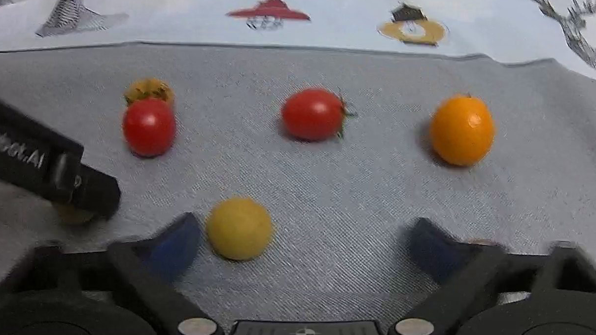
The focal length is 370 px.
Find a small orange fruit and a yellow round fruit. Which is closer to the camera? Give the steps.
Small orange fruit: at (462, 125), depth ≈ 17.9 cm
Yellow round fruit: at (237, 223), depth ≈ 13.8 cm
Compare the depths: 13.8 < 17.9
Answer: yellow round fruit
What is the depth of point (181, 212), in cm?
15.8
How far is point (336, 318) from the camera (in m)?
0.122
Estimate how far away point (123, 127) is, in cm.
18.1
